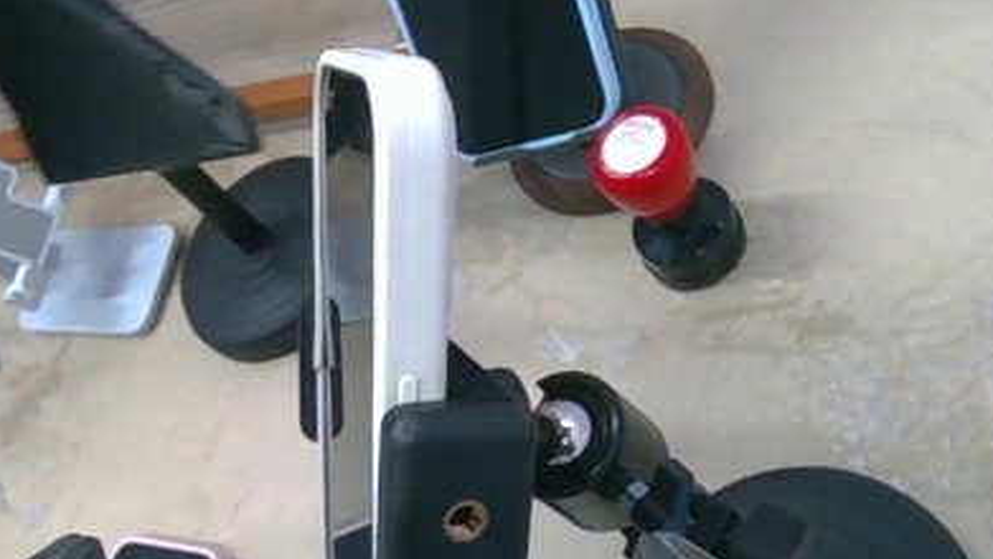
How wide should I open the fingers to get around the red knob located at (641,148)? Round it.
roughly 4 centimetres

Could you estimate how far the edge-on phone located at (387,186) is from the camera? Round it.
That's 18 centimetres.

So how far away from us is the red knob located at (641,148) in this picture? Round it.
Roughly 38 centimetres from the viewpoint.

